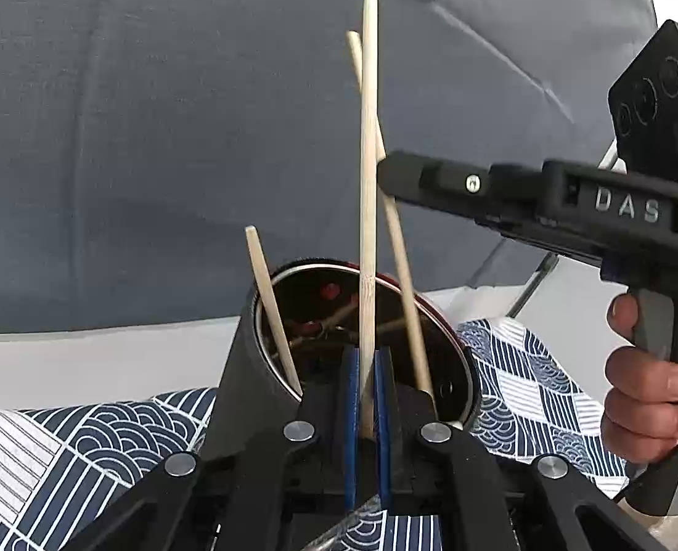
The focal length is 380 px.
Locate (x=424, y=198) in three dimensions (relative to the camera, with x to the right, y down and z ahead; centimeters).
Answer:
(3.2, -2.9, 13.8)

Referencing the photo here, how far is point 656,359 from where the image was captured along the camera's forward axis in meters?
0.109

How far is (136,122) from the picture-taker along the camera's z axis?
180mm

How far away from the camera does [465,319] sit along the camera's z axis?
0.621 meters

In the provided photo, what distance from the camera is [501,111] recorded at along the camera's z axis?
33.3cm

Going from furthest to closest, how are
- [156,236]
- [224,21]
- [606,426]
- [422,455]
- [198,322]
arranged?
1. [198,322]
2. [156,236]
3. [224,21]
4. [606,426]
5. [422,455]

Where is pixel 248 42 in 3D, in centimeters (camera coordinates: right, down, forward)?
(-5.3, -13.0, 18.1)

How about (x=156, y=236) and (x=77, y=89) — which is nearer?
(x=77, y=89)

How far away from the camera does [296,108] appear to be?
0.229 meters

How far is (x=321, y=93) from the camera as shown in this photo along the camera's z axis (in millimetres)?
230

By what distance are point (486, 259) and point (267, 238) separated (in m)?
0.386

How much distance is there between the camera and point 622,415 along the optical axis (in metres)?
0.121

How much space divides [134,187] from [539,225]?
0.217 metres

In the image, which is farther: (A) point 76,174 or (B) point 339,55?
(B) point 339,55

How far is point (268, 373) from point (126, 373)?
0.702 ft

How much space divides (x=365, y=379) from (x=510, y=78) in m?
0.333

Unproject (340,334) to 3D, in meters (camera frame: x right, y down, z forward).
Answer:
(0.001, 0.033, 0.208)

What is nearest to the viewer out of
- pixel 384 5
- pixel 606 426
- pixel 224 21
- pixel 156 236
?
pixel 606 426

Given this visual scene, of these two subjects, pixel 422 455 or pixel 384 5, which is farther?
pixel 384 5

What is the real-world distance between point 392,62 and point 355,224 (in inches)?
5.78

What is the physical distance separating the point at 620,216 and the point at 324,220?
0.250 meters

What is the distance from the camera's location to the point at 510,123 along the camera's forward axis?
0.354 metres

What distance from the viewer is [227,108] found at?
0.205 meters
